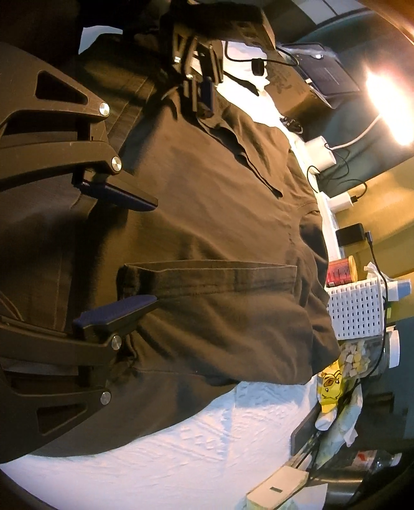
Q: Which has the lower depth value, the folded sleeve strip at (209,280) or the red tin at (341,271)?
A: folded sleeve strip
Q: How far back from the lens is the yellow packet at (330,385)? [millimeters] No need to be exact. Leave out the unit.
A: 208
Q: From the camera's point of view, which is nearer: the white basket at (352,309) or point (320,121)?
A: white basket at (352,309)
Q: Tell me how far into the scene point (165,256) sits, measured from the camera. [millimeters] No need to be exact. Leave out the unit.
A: 135
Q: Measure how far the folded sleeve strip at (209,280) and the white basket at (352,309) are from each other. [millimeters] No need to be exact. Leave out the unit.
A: 259
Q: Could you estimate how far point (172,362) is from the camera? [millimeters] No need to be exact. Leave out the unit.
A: 113
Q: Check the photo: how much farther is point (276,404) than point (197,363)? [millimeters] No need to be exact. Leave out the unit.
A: 46
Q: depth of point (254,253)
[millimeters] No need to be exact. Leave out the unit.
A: 198
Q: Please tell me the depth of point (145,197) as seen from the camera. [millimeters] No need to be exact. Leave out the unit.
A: 98
